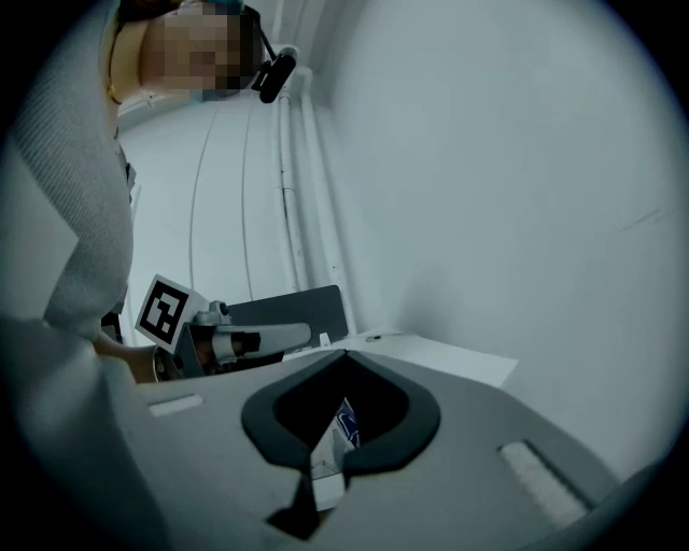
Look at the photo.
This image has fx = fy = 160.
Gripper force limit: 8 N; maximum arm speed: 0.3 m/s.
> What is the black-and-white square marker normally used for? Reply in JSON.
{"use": "visual tracking or position detection by a camera"}
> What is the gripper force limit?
8 N
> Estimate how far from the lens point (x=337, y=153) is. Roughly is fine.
990mm
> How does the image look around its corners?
Dark, with fisheye vignetting
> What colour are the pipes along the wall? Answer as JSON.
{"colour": "white"}
